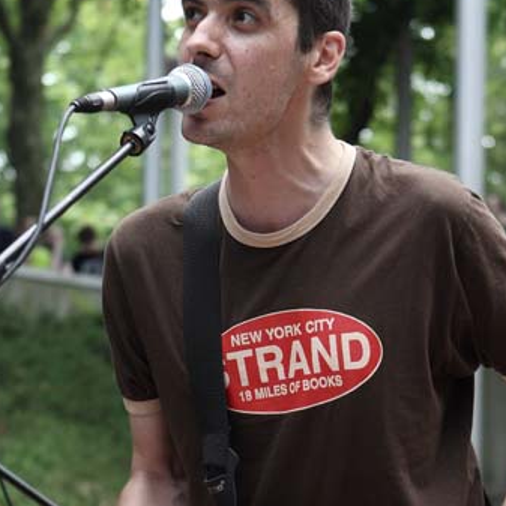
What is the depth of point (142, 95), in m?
2.730
